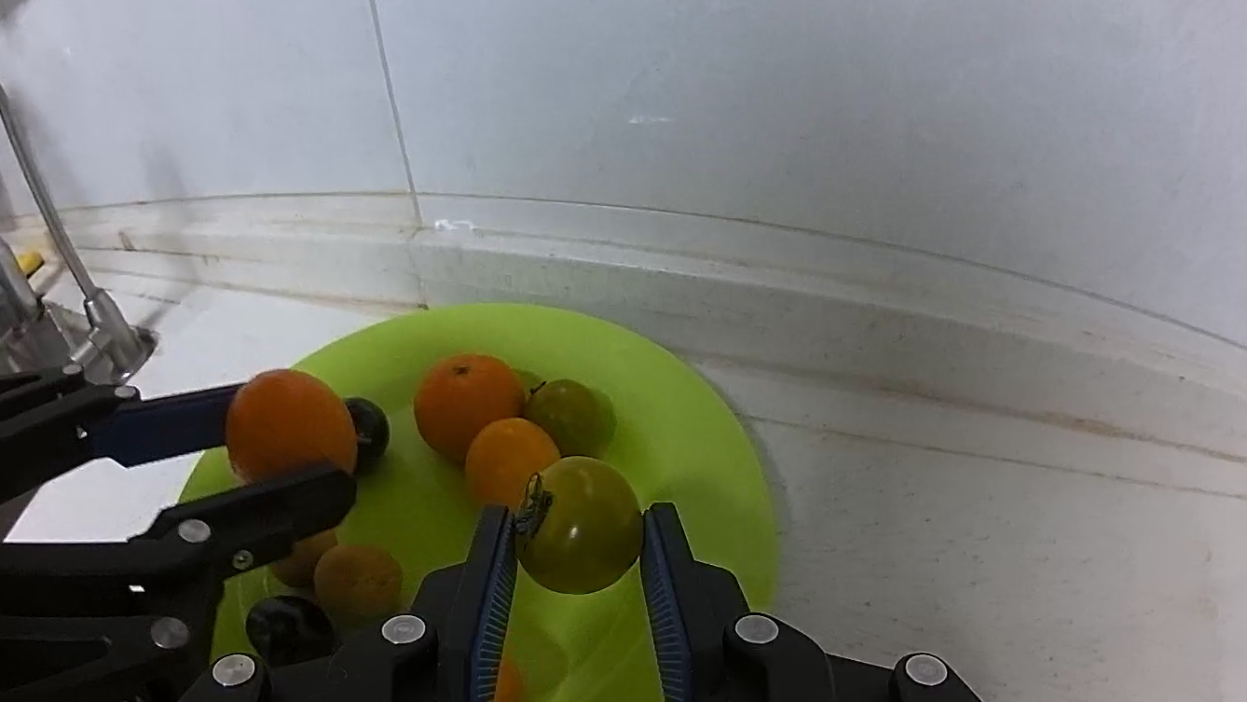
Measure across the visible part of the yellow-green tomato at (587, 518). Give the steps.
Physical size ≈ 2.9 cm
Edges: (563, 594), (606, 463)
Size in pixels = √((606 - 563)² + (594 - 463)²) = 138 px
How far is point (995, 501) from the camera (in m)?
0.18
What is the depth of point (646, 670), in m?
0.14
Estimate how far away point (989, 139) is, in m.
0.16
